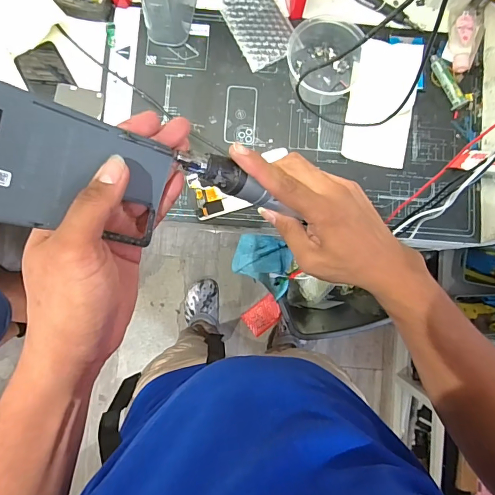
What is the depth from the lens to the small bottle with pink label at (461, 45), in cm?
61.0
